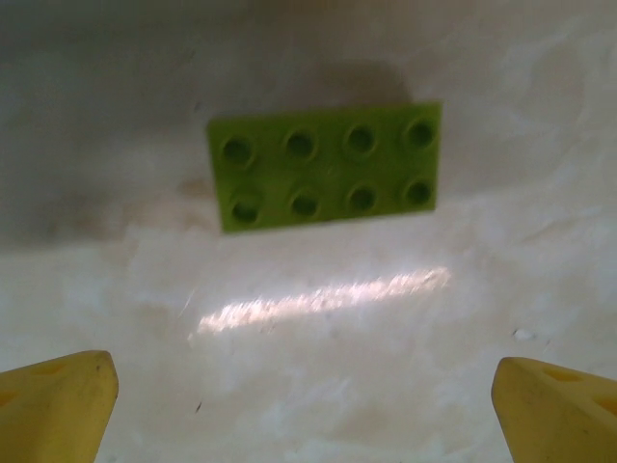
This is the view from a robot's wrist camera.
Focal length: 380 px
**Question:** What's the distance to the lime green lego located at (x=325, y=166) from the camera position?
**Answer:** about 4.0 in

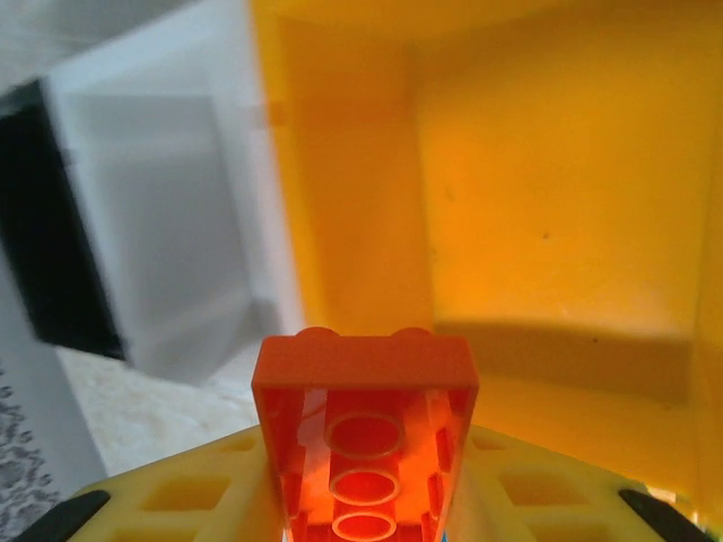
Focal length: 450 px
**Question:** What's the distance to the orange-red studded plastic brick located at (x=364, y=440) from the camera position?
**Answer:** about 2.8 in

